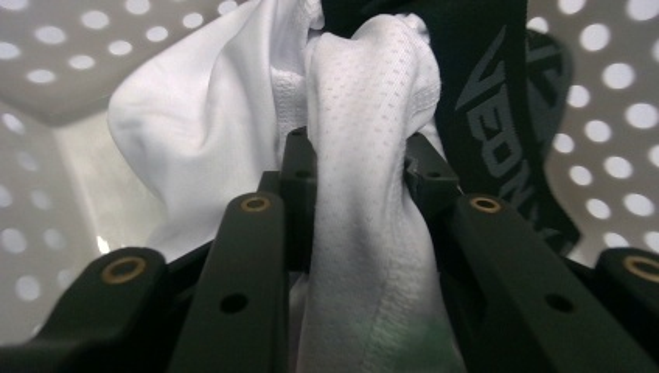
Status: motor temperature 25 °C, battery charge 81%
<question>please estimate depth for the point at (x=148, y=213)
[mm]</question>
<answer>141</answer>
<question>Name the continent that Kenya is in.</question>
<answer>Africa</answer>
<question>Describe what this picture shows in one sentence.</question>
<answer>A dark gripper holds a piece of white mesh fabric above a light-coloured basket with round holes, with more white fabric and a black band with grey lettering behind it.</answer>
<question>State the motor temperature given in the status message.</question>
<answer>The motor temperature is 25 °C.</answer>
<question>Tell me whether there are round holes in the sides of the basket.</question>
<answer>Yes, the sides of the basket have round holes.</answer>
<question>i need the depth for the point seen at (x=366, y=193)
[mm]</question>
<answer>78</answer>
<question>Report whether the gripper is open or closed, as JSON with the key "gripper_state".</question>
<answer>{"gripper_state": "closed"}</answer>
